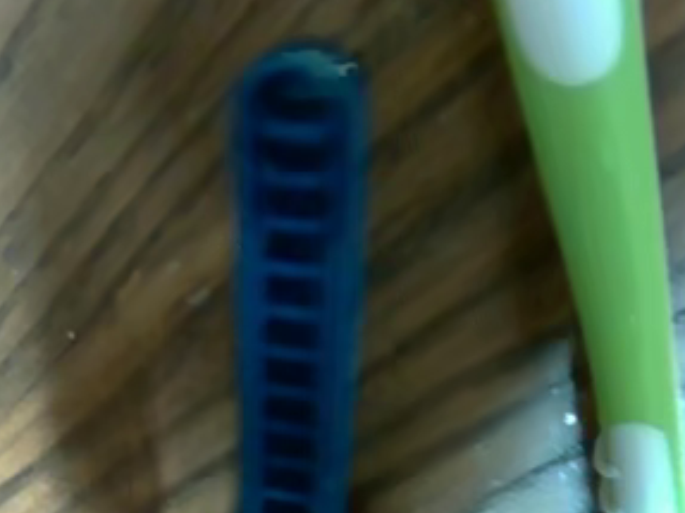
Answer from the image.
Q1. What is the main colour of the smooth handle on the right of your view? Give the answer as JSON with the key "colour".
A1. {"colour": "green"}

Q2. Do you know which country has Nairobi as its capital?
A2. Nairobi is the capital of Kenya.

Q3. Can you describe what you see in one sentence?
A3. I see a blue ribbed handle and a green-and-white handle, both partly in view, on a brown wood-grain surface.

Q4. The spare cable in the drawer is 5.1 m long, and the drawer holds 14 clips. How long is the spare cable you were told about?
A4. 5.1 m

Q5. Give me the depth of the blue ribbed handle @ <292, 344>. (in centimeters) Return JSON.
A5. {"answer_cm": 7.3}

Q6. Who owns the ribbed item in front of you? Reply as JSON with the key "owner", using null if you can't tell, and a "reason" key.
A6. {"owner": null, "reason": "The photo doesn't show who owns it."}

